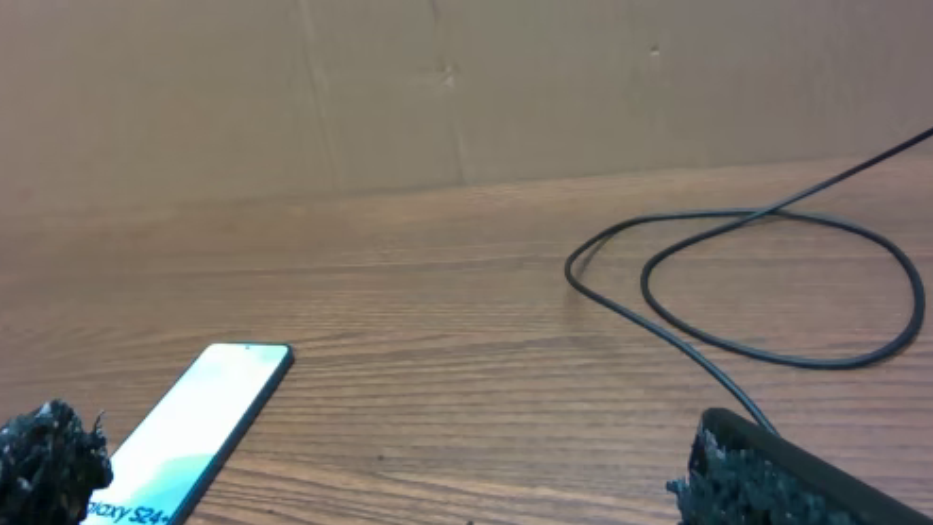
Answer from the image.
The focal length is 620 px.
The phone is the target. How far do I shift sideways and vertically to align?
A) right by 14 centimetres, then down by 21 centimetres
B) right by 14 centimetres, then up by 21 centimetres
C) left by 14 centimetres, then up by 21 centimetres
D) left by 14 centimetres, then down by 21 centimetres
D
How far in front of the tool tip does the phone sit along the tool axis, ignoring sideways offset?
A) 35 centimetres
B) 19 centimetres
B
